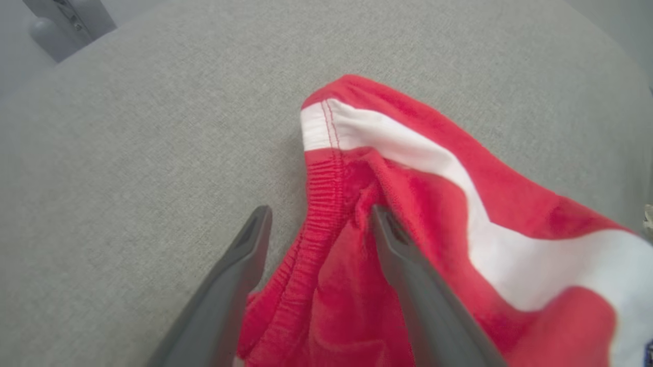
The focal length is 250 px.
Of pixel (559, 19) and pixel (269, 92), which has the smaller depth? Answer: Pixel (269, 92)
What is the direct line distance between pixel (350, 29) and pixel (463, 115)? Roughly is fine. Answer: ~11 cm
For the log: distance between pixel (286, 323) and pixel (269, 92)? Roughly is fine. Answer: ~14 cm
which one closer to camera, pixel (463, 115) or pixel (193, 224)? Answer: Pixel (193, 224)
In this picture, how far from the camera is pixel (442, 98)? Roughly is fine. Answer: ~18 cm
Tell me the distance from the viewpoint to pixel (286, 323). Roughly is fine. Answer: ~11 cm
Camera-to-pixel (350, 29) range? Roughly is fine. Answer: ~20 cm
How far off is pixel (442, 98) from pixel (193, 224)? Roughly is fine. Answer: ~19 cm
